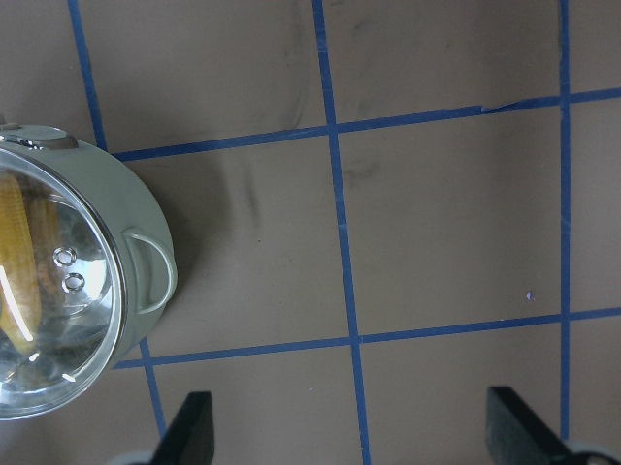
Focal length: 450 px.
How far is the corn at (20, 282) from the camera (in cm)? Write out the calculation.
Physical size ~ 15.2 cm
Opposite edges: (20, 191), (20, 352)
Size in pixels = 352 - 191 = 161 px
Distance = focal length * physical size / size in pixels = 450 * 15.2 / 161 = 42.5 cm
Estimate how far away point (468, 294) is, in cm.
50.1
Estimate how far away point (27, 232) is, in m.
0.418
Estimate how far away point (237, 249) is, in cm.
49.6
